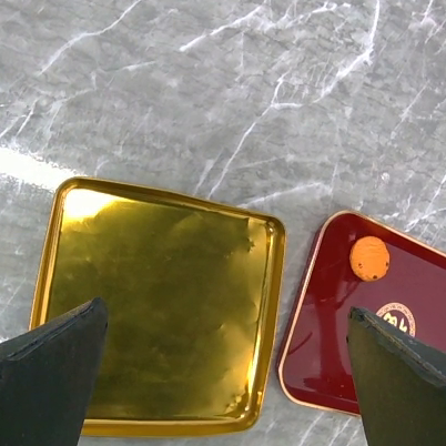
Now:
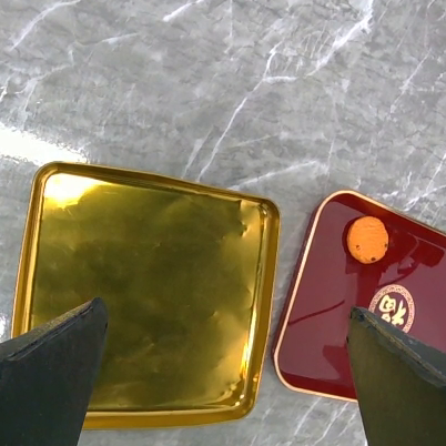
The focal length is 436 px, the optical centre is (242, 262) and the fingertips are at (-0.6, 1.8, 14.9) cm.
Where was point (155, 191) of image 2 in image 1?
[167, 207]
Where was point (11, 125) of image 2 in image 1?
[36, 143]
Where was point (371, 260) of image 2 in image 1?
[372, 278]
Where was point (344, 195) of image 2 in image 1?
[347, 215]
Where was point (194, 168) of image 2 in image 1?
[205, 186]
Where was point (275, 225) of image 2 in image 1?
[281, 242]
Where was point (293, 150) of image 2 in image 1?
[298, 172]
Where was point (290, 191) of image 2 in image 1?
[295, 210]
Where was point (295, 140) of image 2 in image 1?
[301, 162]
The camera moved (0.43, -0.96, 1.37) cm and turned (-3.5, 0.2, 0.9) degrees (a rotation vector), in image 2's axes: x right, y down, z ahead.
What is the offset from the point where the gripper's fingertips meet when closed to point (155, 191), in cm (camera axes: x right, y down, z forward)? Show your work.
Match in image 1: (167, 207)
Lens distortion: small
With the camera's turn undone = (167, 207) rotated by (3.5, -0.2, -0.9) degrees = (164, 181)
Disparity in y = 181 - 191 = -10 px
Pixels from centre = 181 - 262 = -81 px
Depth = (focal length · move down - pixels from centre · move ahead) / disparity = (436 · (-0.96) - (-81) · 1.37) / (-10) = (-418.56 - (-110.97)) / (-10) = -307.59 / (-10) = 30.8 cm
Right of the camera = (x - centre x) · depth / focal length = (155 - 242) · 30.8 / 436 = -6.1 cm
Down from the camera = (y - centre y) · depth / focal length = (191 - 262) · 30.8 / 436 = -5.0 cm
From the fingertips = (right, down, depth) - fingertips = (-6.1, -5.0, 30.8) - (-0.6, 1.8, 14.9) = (-5.5, -6.8, 15.9) cm
Between the fingers? no
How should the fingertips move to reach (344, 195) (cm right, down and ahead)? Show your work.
Match in image 1: (347, 215)
Lens distortion: small
With the camera's turn undone = (347, 215) rotated by (3.5, -0.2, -0.9) degrees = (345, 186)
Disparity in y = 186 - 195 = -9 px, too small to triangulate
Depth by eye ≈ 35.6 cm
Right of the camera = (x - centre x) · depth / focal length = (344 - 242) · 35.6 / 436 = 8.3 cm
Down from the camera = (y - centre y) · depth / focal length = (195 - 262) · 35.6 / 436 = -5.5 cm
From the fingertips = (right, down, depth) - fingertips = (8.3, -5.5, 35.6) - (-0.6, 1.8, 14.9) = (8.9, -7.3, 20.7) cm
Between the fingers? no
